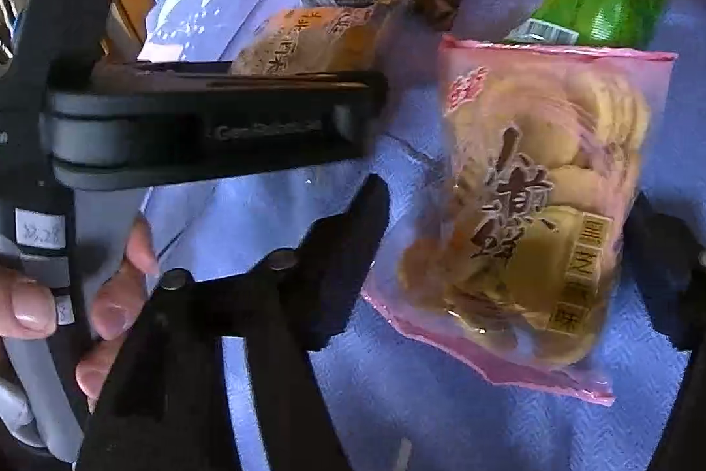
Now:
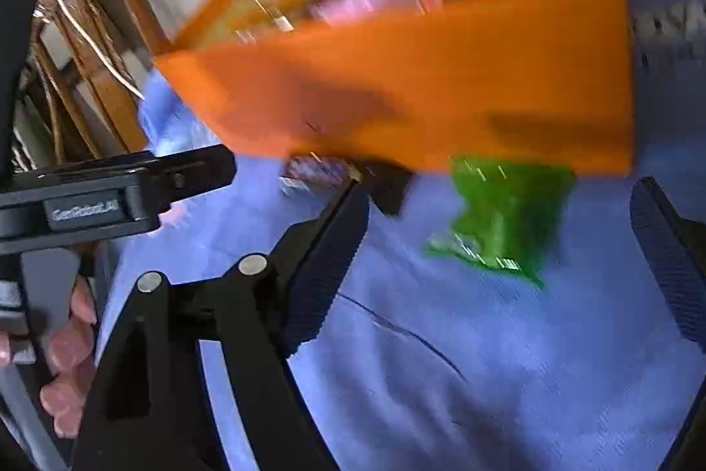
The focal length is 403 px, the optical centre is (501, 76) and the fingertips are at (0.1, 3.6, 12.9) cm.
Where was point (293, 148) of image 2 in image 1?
out of view
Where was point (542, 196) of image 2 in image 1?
out of view
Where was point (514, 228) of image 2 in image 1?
[606, 20]
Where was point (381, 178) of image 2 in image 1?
out of view
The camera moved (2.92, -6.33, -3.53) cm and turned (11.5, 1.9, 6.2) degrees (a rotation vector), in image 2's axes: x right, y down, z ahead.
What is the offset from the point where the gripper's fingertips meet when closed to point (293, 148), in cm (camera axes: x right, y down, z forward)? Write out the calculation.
Match in image 1: out of view, so can't triangulate
Depth ≈ 25.2 cm
Right of the camera ≈ -14.5 cm
Down from the camera ≈ 5.1 cm
Offset = (right, down, depth) − fingertips = (-14.5, 5.1, 25.2) − (0.1, 3.6, 12.9) = (-14.6, 1.5, 12.3) cm
Would the fingertips close on that exact spot? no
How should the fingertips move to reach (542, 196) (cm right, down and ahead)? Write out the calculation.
Match in image 1: out of view, so can't triangulate
Depth ≈ 19.1 cm
Right of the camera ≈ 2.0 cm
Down from the camera ≈ 5.9 cm
Offset = (right, down, depth) − fingertips = (2.0, 5.9, 19.1) − (0.1, 3.6, 12.9) = (1.9, 2.3, 6.2) cm
Would the fingertips close on that exact spot? no
